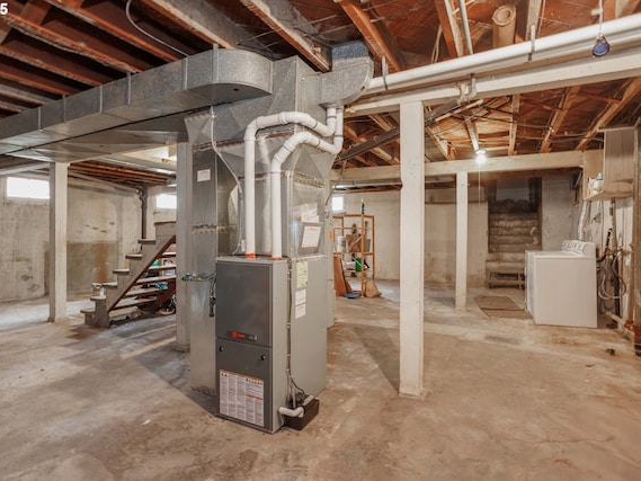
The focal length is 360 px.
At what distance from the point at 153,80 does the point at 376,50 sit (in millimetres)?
1537

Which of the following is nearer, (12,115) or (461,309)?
(12,115)

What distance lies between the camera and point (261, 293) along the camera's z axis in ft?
7.08

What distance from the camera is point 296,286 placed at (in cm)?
231

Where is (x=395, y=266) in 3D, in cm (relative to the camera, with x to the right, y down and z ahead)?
(193, 66, 930)

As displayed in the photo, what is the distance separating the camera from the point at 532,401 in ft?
8.59

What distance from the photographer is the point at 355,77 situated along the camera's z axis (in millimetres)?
2383

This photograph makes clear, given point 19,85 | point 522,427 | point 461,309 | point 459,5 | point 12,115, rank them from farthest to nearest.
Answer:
point 461,309, point 12,115, point 19,85, point 522,427, point 459,5

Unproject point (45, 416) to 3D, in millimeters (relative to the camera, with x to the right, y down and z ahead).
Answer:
(-1820, 1162, 2370)

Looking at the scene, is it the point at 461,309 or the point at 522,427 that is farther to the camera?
the point at 461,309

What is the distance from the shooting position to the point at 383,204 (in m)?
9.40

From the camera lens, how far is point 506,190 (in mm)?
8676

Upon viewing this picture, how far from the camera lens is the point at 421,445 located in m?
2.07

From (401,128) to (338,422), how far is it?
6.91 feet

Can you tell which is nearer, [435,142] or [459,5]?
[459,5]

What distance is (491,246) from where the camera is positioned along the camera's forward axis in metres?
8.50

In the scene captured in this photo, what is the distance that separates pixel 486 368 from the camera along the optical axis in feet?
10.6

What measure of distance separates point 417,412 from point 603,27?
2446 millimetres

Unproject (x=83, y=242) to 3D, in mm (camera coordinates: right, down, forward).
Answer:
(-4827, 44, 7312)

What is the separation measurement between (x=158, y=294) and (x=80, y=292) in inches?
119

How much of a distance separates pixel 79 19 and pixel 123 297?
10.8 ft

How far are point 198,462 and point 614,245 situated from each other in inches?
208

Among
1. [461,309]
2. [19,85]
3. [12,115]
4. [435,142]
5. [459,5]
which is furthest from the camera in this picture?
[461,309]
